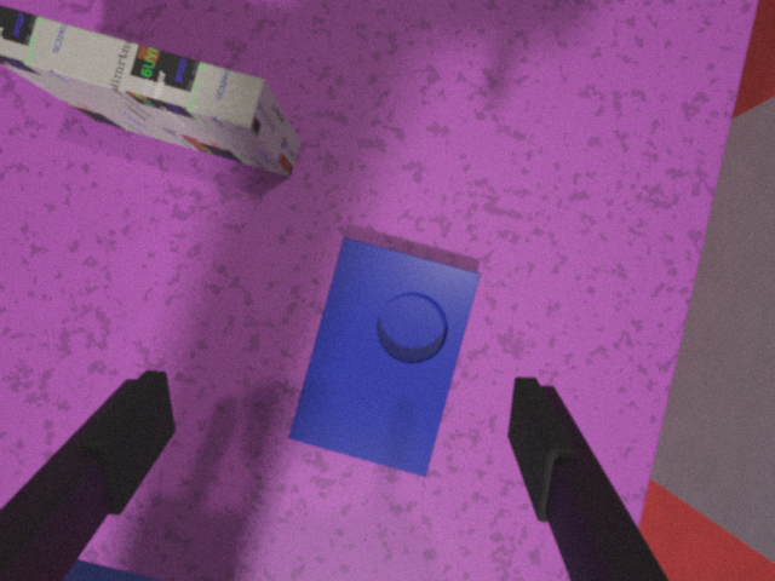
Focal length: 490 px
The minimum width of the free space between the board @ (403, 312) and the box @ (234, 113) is 4.8 cm.
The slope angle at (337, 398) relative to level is 0°.
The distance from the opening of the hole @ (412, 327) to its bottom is 0.9 cm.
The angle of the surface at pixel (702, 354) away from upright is 0°.
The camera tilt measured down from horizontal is 88°.
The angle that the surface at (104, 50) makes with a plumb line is 90°.
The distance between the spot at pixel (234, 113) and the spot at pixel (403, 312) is 13.5 cm.
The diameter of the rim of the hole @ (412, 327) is 3.9 cm.
